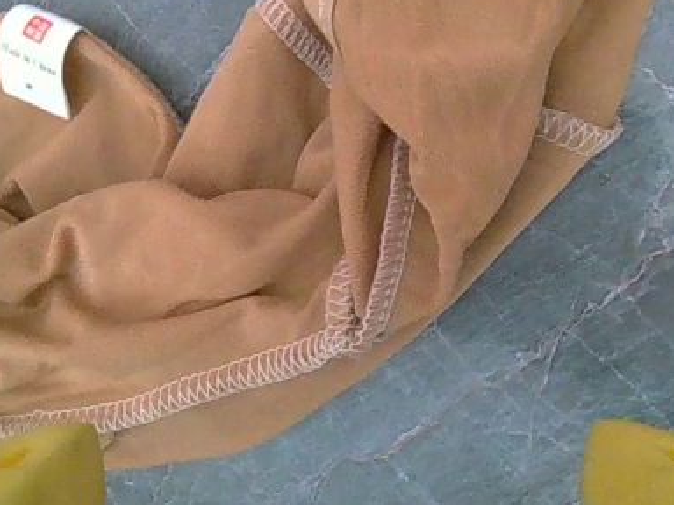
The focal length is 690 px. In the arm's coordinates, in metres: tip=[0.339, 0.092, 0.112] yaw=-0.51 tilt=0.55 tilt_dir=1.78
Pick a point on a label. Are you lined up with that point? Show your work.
Label: pixel (34, 35)
Going straight down, the gripper lands at: (477, 313)
Offset right in the picture: about -0.127 m
Offset up in the picture: about 0.077 m
Picture right, in the arm's axes = (cos(yaw), sin(yaw)) = (cos(-0.51), sin(-0.51)) = (0.873, -0.488)
Picture up, in the arm's axes = (-sin(yaw), cos(yaw)) = (0.488, 0.873)
Move = offset right * picture right + offset up * picture up = -0.127 * (0.873, -0.488) + 0.077 * (0.488, 0.873) = (-0.073, 0.129) m
New position = tip + move = (0.339, 0.092) + (-0.073, 0.129) = (0.266, 0.221) m
Length of the move = sqrt((-0.073)^2 + 0.129^2) = 0.148 m
Lined up (within 0.02 m)? 0.148 >= 0.02, so no
